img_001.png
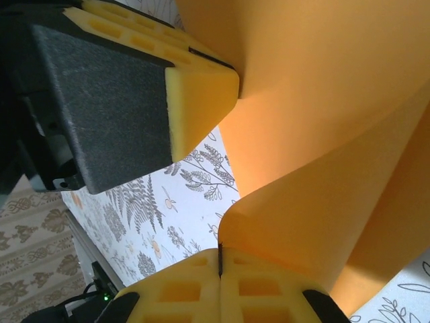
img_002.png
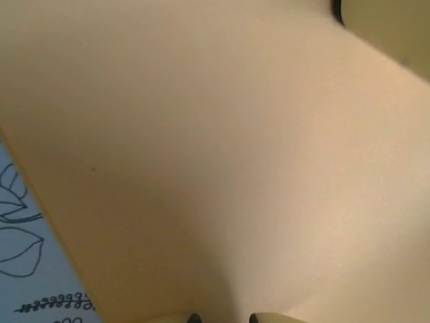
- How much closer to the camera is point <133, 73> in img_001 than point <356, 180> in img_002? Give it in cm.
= 2.7
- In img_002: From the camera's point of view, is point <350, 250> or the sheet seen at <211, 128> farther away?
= point <350, 250>
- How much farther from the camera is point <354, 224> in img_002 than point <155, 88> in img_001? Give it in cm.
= 2.6
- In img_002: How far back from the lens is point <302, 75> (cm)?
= 9.0
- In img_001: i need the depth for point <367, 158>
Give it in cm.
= 7.9
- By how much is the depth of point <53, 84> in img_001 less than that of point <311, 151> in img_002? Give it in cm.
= 2.3
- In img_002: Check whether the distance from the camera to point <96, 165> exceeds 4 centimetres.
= Yes
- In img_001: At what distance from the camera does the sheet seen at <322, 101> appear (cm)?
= 8.6
